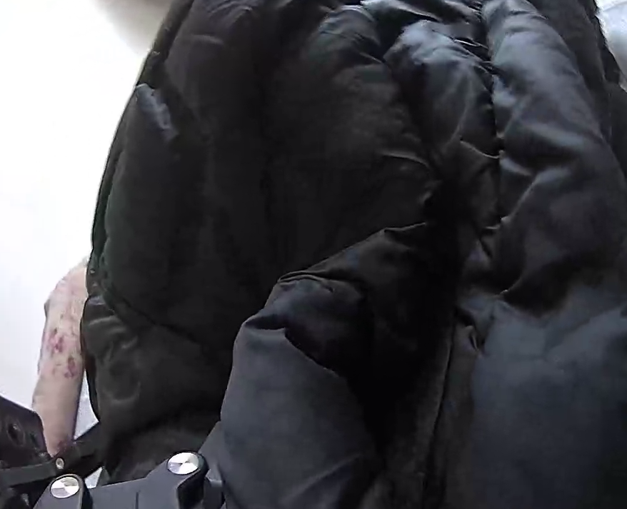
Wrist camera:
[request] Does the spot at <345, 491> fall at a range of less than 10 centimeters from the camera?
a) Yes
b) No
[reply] a
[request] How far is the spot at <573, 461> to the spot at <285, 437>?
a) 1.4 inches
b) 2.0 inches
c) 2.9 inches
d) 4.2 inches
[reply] b
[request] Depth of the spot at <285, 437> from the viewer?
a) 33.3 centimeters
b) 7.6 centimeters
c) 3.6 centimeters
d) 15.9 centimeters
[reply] b
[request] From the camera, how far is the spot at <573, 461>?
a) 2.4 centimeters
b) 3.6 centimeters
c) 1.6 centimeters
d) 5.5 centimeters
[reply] d
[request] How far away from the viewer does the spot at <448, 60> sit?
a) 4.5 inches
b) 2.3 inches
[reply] a
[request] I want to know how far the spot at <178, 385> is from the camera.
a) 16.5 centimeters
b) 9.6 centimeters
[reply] a
